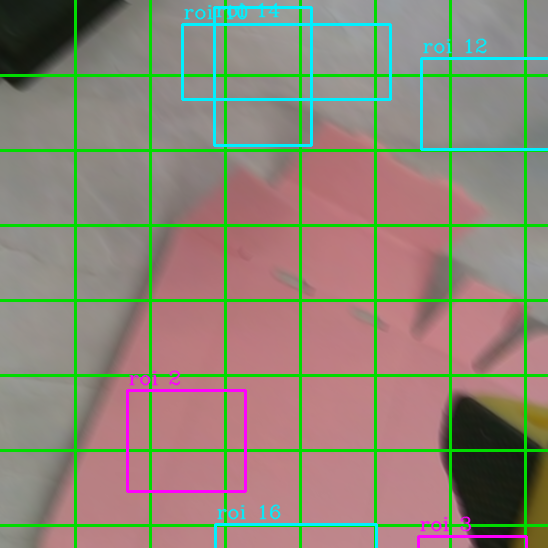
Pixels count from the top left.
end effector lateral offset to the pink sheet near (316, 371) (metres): right: 0.058
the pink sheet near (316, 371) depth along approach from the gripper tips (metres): 0.135
